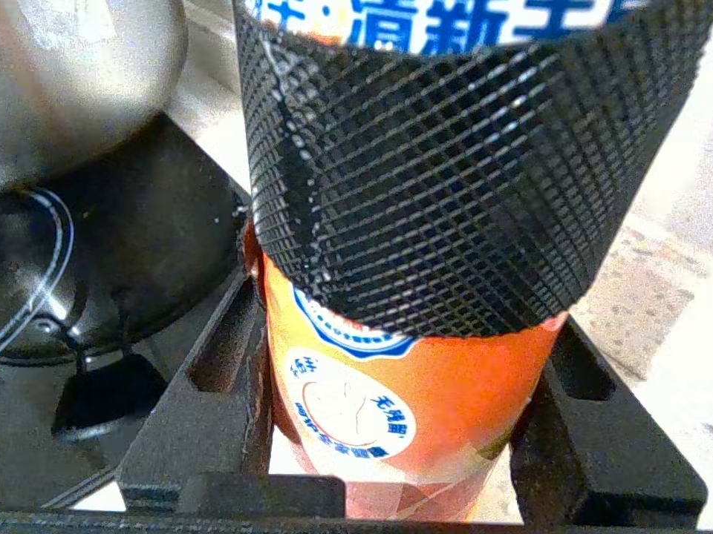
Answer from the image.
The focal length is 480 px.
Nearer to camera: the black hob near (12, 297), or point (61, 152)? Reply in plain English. I'd say the black hob near (12, 297).
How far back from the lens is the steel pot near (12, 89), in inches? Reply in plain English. It's roughly 8.8 inches from the lens.
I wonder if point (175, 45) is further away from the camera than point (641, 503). Yep.
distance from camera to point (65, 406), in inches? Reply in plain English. Somewhere near 6.7 inches.
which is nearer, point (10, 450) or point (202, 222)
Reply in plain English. That's point (10, 450).
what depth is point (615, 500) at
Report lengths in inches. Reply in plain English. Depth: 2.7 inches.
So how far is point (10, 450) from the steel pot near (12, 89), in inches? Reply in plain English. Roughly 6.6 inches.
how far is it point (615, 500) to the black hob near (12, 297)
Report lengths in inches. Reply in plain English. My estimate is 9.2 inches.
